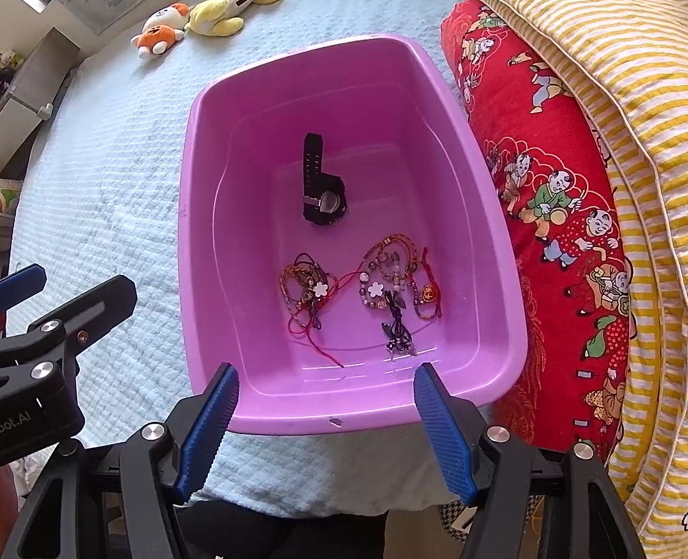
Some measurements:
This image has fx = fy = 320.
**Question:** As seen in the photo, which lies farther from the camera: the pink plastic tub at <202, 234> or the red printed quilt at <555, 203>?
**Answer:** the pink plastic tub

**Question:** Need to know the nearer one: the black watch at <322, 188> or pixel <192, 281>.
**Answer:** pixel <192, 281>

**Question:** Give the range difference of pixel <409, 504> relative to pixel <377, 58>. No need to be exact.
**Answer:** 57 millimetres

